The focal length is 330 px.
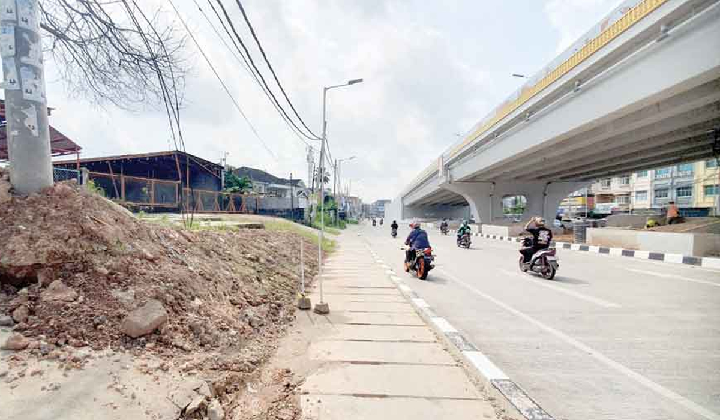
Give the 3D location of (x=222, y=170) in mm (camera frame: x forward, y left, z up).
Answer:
(28547, 11789, 3379)

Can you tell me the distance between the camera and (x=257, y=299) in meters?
4.42

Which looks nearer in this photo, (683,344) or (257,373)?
(257,373)

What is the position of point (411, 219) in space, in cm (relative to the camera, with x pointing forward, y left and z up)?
(6569, -1027, -196)

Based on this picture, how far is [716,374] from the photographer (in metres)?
2.90

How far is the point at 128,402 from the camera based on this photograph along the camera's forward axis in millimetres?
2039

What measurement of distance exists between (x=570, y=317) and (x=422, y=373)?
291cm

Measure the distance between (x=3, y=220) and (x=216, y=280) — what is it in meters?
1.95

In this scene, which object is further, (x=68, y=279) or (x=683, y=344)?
(x=683, y=344)

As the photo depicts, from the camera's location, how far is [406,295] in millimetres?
6012

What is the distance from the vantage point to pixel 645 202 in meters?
45.3

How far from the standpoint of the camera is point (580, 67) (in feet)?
37.0

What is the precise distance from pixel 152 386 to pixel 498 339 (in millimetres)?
3397

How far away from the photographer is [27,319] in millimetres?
2428

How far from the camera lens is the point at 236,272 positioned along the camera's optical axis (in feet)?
15.9

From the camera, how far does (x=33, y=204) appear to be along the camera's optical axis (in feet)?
10.5

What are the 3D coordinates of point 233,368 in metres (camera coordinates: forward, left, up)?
(2.71, 1.03, -1.29)

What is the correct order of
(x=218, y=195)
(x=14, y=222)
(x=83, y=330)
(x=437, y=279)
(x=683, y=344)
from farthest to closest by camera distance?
(x=218, y=195) > (x=437, y=279) > (x=683, y=344) > (x=14, y=222) > (x=83, y=330)

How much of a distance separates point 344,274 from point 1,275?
20.2ft

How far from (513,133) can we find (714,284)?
12.4 m

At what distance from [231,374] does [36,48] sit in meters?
3.82

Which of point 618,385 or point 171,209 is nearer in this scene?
point 618,385

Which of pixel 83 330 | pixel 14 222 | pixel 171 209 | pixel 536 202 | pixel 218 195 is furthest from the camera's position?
pixel 536 202
